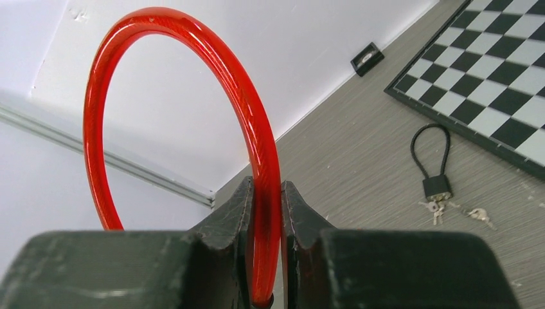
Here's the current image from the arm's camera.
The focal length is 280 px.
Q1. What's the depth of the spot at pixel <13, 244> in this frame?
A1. 60 cm

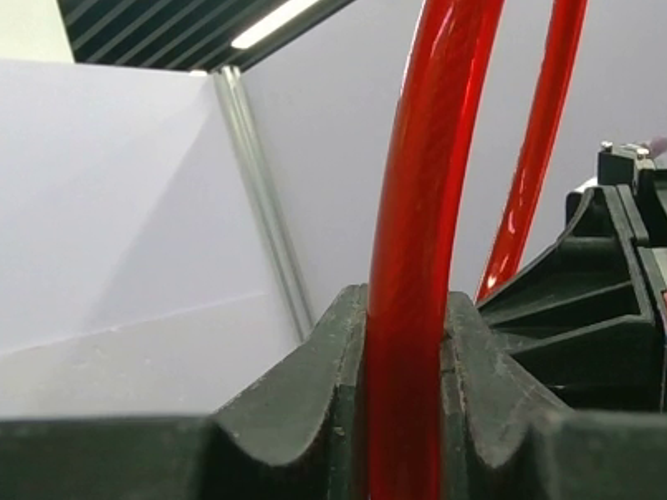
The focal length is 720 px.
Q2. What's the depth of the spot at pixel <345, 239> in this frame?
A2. 105 cm

